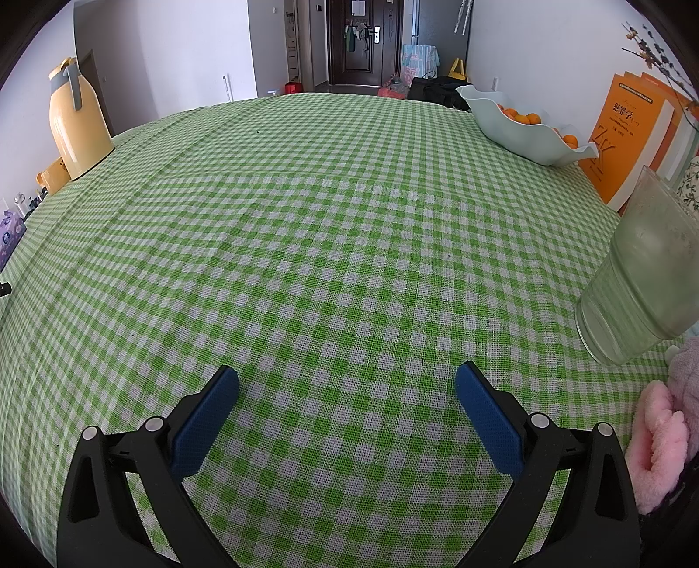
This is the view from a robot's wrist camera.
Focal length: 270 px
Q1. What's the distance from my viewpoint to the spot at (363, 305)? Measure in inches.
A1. I'd estimate 5.6 inches.

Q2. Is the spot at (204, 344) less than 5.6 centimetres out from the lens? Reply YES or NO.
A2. NO.

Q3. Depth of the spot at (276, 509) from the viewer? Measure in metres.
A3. Depth: 0.081 metres.

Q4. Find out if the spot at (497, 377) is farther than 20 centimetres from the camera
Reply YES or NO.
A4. NO.

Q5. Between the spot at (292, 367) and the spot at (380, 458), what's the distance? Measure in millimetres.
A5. That's roughly 58 millimetres.

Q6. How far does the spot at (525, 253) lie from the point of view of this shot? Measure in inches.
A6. I'd estimate 6.5 inches.

